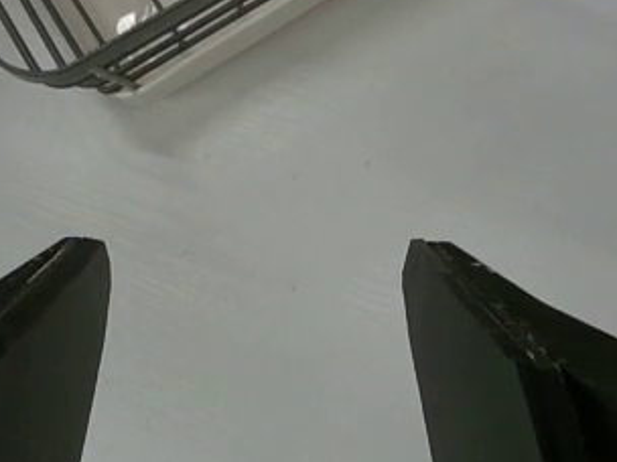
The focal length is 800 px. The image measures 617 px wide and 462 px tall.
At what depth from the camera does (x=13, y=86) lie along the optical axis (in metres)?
0.389

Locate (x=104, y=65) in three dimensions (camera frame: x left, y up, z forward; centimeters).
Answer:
(7.5, 6.1, 28.5)

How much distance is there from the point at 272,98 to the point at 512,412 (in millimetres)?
314

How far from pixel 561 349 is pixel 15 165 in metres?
0.344

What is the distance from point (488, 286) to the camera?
0.378 ft

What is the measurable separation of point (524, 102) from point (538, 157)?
28mm

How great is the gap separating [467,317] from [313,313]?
27.7 centimetres

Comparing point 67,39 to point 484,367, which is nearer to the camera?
point 484,367

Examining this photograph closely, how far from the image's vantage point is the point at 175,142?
38.9 centimetres

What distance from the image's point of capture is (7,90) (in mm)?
389

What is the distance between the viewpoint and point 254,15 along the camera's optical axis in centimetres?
34.4

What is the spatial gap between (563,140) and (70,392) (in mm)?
320

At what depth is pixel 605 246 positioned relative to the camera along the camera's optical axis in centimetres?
39.0

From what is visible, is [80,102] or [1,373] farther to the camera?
[80,102]

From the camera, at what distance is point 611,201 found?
0.392 meters

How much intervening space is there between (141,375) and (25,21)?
18.7 cm

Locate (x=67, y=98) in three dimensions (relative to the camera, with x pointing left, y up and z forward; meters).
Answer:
(0.121, 0.066, 0.389)

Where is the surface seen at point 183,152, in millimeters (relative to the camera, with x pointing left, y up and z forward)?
(62, 39, 389)

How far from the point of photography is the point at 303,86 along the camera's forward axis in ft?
1.288

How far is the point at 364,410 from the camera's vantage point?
1.254 feet

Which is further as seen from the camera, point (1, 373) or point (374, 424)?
point (374, 424)
